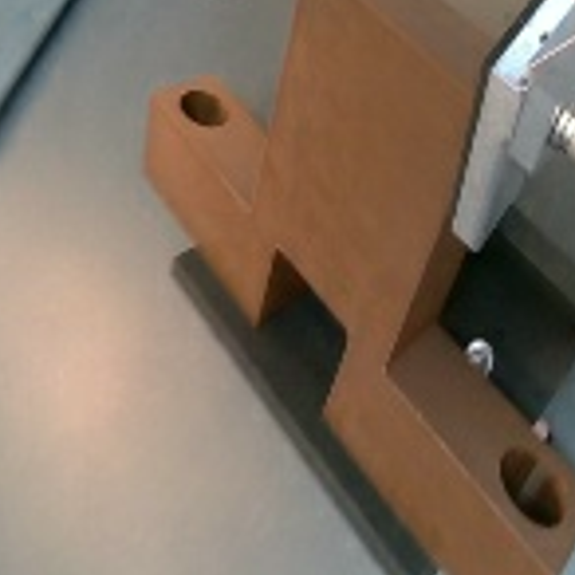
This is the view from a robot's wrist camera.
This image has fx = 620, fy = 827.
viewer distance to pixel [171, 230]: 27.7 centimeters
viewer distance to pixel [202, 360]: 26.2 centimeters
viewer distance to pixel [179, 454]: 26.0 centimeters
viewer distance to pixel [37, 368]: 29.4 centimeters
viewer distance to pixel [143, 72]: 29.6 centimeters
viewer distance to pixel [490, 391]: 19.1 centimeters
